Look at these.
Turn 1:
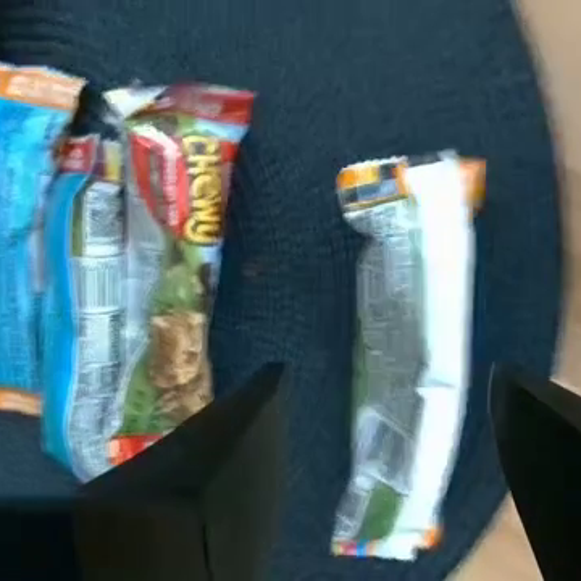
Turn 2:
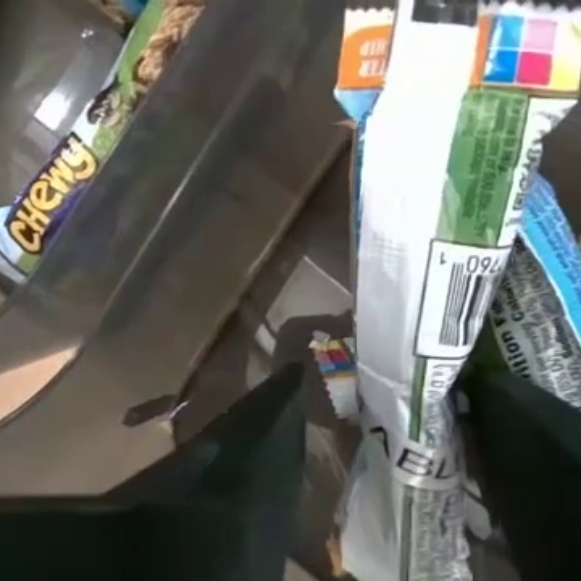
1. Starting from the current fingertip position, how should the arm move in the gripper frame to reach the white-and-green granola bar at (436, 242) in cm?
0.6 right, 3.2 up and 1.0 back
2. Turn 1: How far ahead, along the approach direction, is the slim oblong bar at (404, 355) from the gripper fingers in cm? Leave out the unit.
4.3
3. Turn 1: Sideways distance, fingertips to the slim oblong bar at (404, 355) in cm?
0.8 right
